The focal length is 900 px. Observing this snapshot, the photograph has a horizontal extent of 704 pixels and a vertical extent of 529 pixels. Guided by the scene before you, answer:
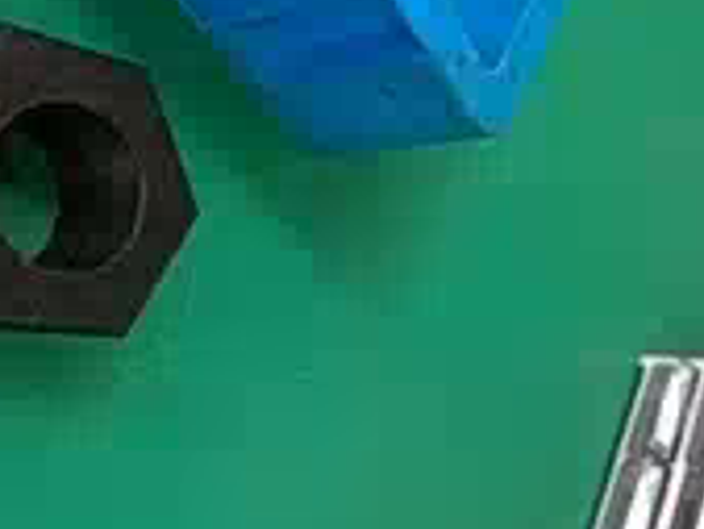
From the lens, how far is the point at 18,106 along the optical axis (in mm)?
257

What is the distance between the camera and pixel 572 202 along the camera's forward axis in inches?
23.12

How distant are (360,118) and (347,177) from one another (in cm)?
7.9

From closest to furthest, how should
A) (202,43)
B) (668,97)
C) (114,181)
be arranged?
(114,181) < (202,43) < (668,97)

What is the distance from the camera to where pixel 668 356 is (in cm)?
63.8

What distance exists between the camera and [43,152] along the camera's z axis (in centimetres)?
31.8

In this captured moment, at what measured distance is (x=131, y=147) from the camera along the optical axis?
0.939 feet

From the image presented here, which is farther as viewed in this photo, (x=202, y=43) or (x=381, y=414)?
(x=381, y=414)

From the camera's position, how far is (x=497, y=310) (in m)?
0.524

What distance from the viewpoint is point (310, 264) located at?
41.6cm

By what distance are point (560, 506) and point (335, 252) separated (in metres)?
0.259

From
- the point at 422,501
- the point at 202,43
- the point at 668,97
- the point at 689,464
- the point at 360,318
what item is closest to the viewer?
the point at 202,43

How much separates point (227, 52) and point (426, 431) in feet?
0.742

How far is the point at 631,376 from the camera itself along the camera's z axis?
25.36 inches

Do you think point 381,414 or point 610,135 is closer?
point 381,414

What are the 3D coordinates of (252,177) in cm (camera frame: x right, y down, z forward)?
(-4.2, -3.7, 39.0)

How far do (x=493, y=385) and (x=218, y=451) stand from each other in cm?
20.1

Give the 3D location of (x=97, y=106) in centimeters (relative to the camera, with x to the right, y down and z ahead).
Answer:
(-7.6, -4.8, 27.8)

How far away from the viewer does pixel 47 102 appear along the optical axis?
268mm

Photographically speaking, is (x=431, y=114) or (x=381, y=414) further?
(x=381, y=414)

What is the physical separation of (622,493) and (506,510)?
0.108m

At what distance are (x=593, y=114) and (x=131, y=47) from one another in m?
0.363

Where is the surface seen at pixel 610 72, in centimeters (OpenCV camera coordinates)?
(18.3, -13.5, 62.8)
